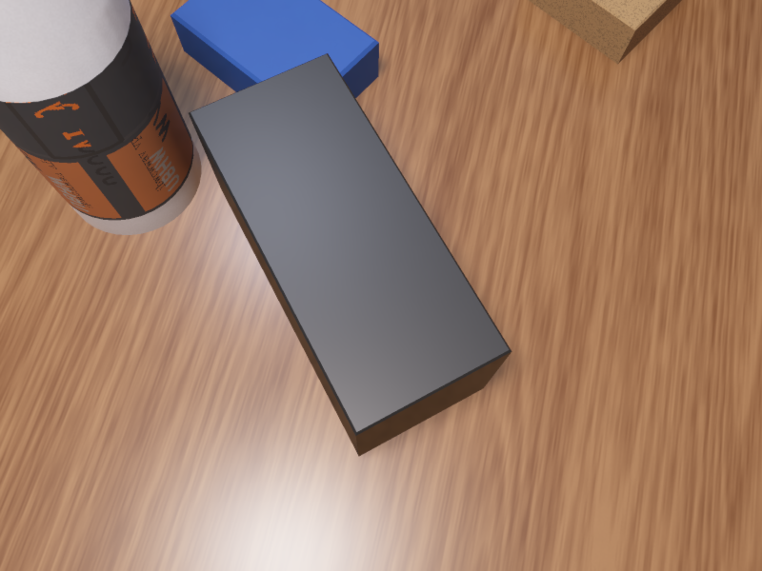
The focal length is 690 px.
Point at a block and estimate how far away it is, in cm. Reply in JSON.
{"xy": [273, 40], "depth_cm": 30.1}
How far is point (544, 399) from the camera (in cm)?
27.6
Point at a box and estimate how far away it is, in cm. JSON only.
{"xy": [349, 252], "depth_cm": 23.0}
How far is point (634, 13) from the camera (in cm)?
31.1
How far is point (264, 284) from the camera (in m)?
0.29
